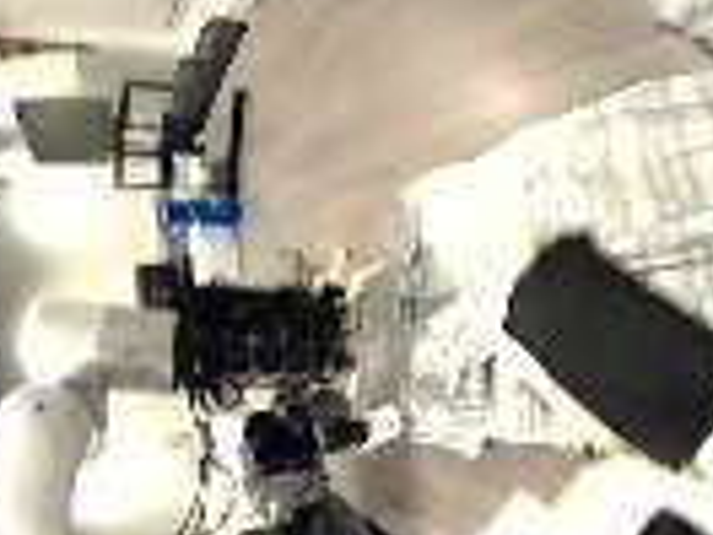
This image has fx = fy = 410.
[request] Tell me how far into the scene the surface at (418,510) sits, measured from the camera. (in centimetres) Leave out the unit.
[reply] 50.0
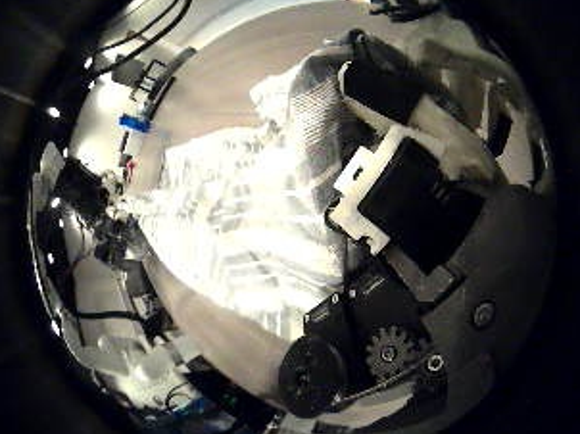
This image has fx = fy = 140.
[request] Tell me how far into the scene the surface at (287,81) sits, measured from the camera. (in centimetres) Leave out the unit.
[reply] 15.2
